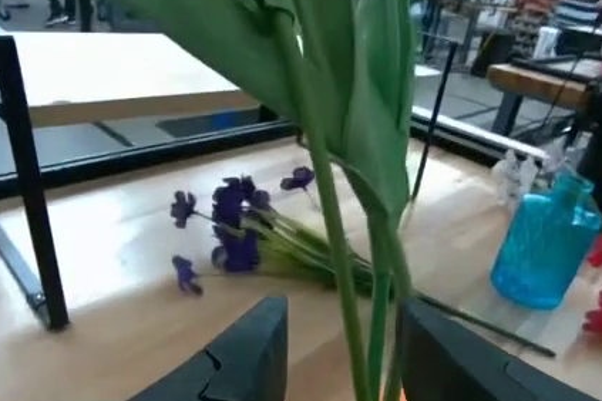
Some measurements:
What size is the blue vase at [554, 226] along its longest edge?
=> about 115 millimeters
